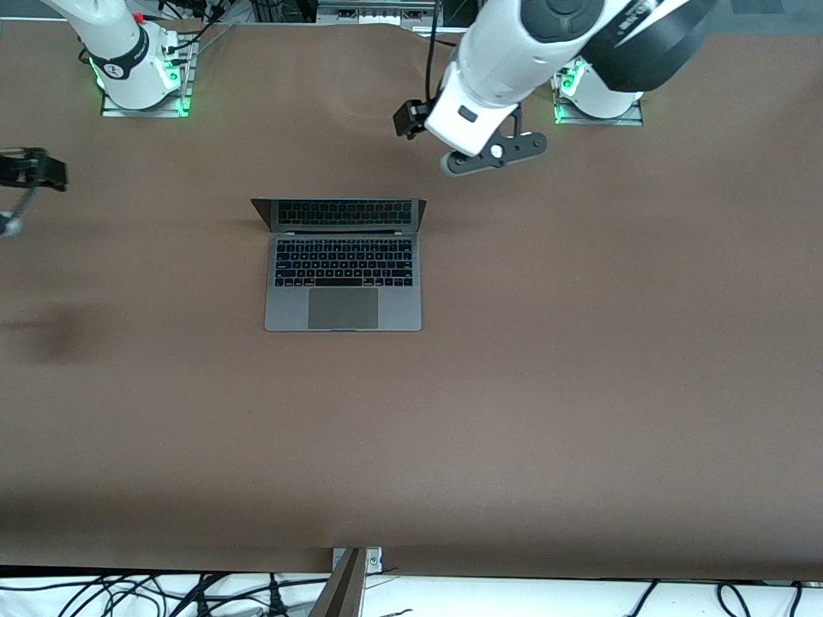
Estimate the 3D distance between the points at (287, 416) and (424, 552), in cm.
33.9
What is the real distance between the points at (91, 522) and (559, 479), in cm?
83.0
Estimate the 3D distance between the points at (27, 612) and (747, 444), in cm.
129.7
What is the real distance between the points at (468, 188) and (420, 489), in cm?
62.2
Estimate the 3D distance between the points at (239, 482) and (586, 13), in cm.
88.1
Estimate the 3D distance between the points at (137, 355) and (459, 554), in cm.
69.6
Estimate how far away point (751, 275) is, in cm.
112.8
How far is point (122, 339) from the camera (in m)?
1.086
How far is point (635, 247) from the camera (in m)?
1.145
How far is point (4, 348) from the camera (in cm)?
108.0
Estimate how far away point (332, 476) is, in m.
1.003
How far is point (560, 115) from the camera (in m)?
1.252
